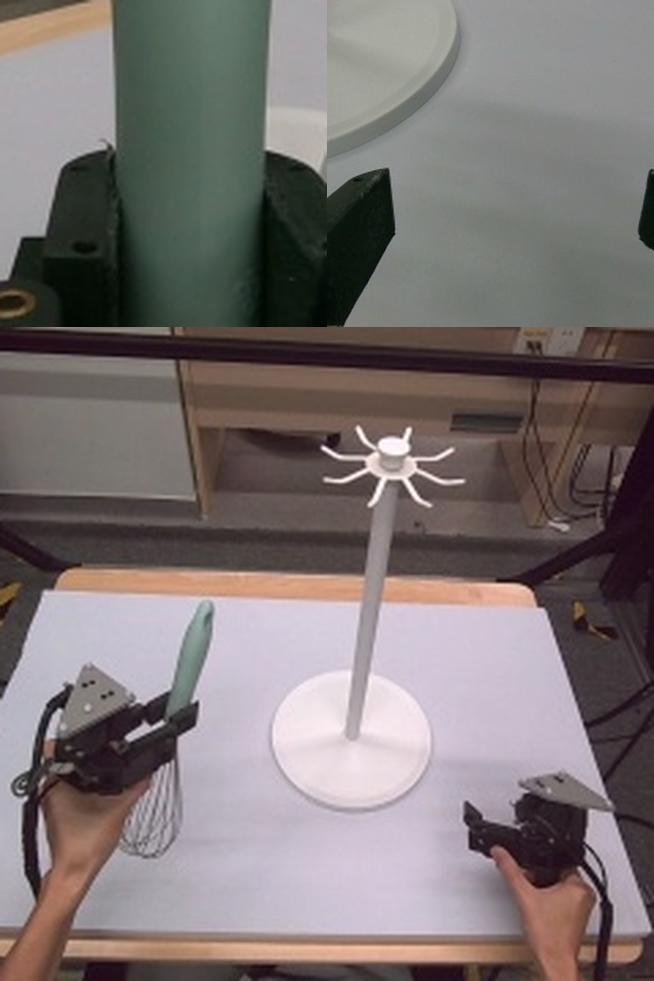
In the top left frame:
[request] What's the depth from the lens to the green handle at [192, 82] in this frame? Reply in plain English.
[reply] I'd say 8.4 cm.
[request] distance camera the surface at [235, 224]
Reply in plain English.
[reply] Roughly 9.1 cm from the viewpoint.
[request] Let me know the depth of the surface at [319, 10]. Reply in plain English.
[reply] The depth is 56.1 cm.
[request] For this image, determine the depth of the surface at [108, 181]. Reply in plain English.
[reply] Looks like 9.6 cm.
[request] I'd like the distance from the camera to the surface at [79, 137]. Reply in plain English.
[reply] Roughly 40.1 cm from the viewpoint.
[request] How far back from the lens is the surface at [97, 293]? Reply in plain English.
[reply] 7.5 cm or so.
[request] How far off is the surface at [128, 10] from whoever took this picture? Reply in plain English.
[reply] About 8.5 cm.
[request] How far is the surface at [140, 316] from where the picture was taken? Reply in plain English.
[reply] It's about 9.3 cm away.
